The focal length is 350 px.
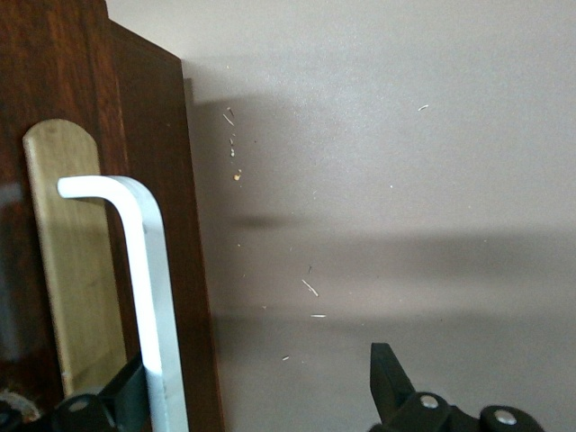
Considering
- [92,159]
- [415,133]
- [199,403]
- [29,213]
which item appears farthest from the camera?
[199,403]

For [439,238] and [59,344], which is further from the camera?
[439,238]

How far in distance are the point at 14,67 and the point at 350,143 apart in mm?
185

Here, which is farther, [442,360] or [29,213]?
[442,360]

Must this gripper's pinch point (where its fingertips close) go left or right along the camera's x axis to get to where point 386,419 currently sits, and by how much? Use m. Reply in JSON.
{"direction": "right", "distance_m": 0.042}

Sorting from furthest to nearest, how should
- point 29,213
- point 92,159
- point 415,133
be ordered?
point 415,133
point 92,159
point 29,213

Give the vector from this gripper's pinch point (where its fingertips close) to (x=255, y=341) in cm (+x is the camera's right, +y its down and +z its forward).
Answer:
(-1.9, 3.8, 12.1)

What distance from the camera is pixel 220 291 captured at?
28.8 centimetres

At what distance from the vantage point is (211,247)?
0.932 ft

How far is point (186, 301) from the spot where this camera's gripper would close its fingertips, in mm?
108

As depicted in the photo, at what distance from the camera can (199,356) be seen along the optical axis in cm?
26.5

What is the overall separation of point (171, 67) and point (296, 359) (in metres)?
0.241

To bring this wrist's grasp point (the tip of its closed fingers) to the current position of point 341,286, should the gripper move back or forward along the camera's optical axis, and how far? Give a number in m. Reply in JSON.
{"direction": "forward", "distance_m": 0.096}

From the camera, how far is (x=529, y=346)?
23.2cm

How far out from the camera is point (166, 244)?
0.230 metres

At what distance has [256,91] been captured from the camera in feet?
0.841

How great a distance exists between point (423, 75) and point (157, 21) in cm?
20.4

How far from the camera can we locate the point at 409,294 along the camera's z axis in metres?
0.248

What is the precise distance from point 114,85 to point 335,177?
149 mm

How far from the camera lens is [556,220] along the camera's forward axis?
21.7 centimetres

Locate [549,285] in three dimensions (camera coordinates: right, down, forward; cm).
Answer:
(16.7, 4.3, 22.3)

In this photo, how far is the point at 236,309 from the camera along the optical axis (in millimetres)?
286

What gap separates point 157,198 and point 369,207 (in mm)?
143

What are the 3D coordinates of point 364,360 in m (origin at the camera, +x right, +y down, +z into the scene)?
(0.056, 0.107, 0.263)

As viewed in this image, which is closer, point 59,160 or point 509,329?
point 59,160

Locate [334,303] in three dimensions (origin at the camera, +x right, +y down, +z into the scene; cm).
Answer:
(3.3, 6.3, 26.3)

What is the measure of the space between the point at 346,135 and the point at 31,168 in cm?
18.4
